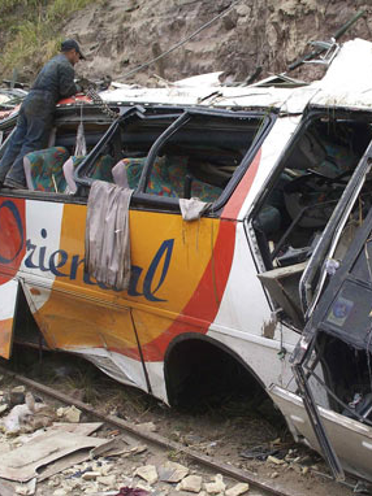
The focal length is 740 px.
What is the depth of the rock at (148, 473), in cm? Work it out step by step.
Edges: (134, 474), (158, 474)
True span ≈ 15.1 cm
Span in the image = 158 - 134 = 24 px
Distance from the camera = focal length · true span / span in the image = 740 · 15.1 / 24 = 465.6 cm
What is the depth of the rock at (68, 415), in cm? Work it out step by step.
Edges: (55, 411), (81, 415)
True span ≈ 20.8 cm
Span in the image = √((81 - 55)² + (415 - 411)²) = 26 px
Distance from the camera = focal length · true span / span in the image = 740 · 20.8 / 26 = 592.0 cm
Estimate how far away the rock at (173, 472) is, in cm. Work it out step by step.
Edges: (157, 470), (189, 470)
True span ≈ 20.4 cm
Span in the image = 189 - 157 = 32 px
Distance from the camera = focal length · true span / span in the image = 740 · 20.4 / 32 = 471.7 cm
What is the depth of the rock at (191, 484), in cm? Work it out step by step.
Edges: (177, 485), (202, 485)
True span ≈ 15.6 cm
Span in the image = 202 - 177 = 25 px
Distance from the camera = focal length · true span / span in the image = 740 · 15.6 / 25 = 461.8 cm
